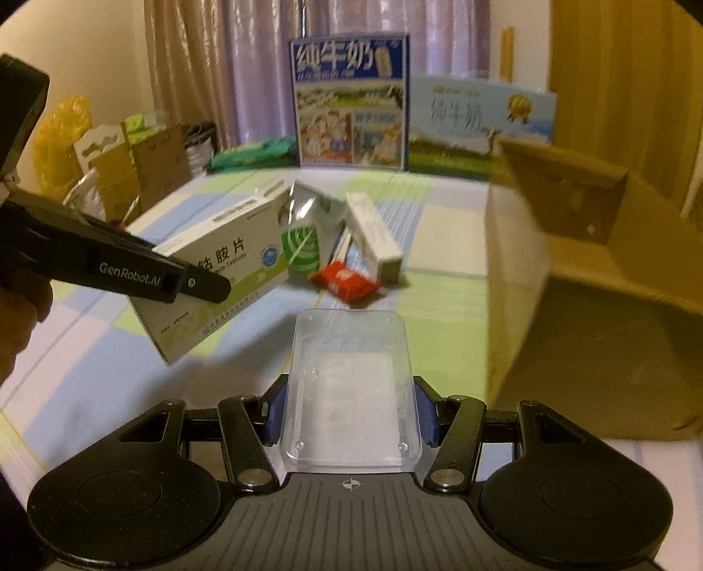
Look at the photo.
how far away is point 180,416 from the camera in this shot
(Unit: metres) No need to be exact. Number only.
0.08
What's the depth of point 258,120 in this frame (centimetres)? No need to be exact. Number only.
145
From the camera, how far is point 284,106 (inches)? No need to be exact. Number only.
54
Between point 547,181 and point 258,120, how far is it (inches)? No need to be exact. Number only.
60
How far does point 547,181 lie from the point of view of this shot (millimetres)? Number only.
365
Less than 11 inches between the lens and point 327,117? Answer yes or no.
No
